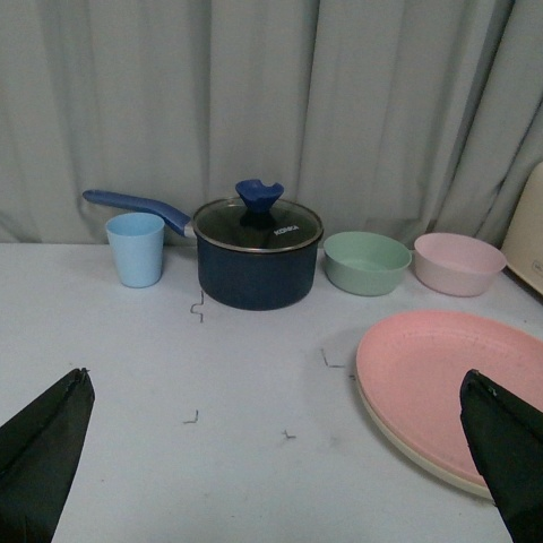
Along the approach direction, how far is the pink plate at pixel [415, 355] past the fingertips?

29.9 centimetres more.

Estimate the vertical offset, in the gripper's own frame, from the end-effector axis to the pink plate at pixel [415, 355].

The gripper should go 24.5 centimetres down.

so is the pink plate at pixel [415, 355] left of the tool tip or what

nope

